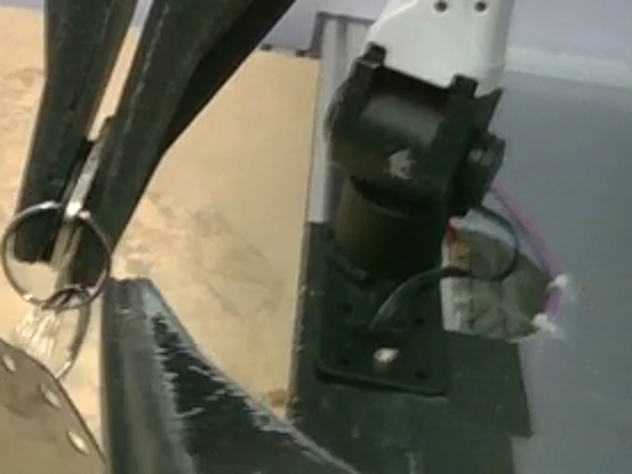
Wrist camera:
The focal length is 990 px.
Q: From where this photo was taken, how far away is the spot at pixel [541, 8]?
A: Its depth is about 32.4 inches.
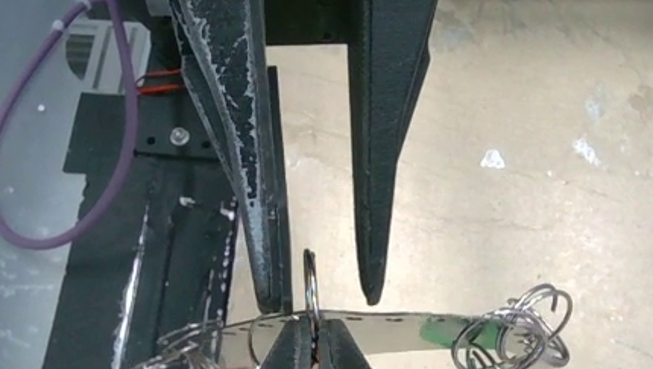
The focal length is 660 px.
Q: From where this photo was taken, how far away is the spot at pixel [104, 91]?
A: Its depth is about 19.4 inches.
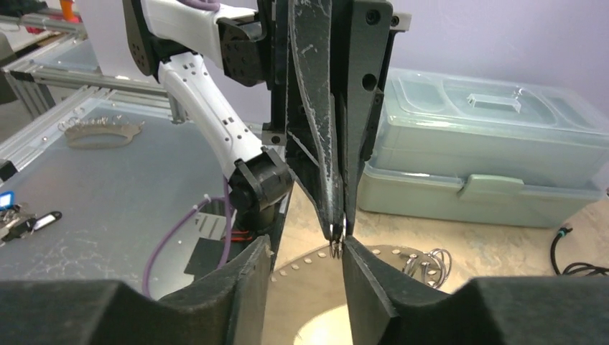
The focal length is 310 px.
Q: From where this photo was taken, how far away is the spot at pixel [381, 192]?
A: Its depth is about 21.4 inches.
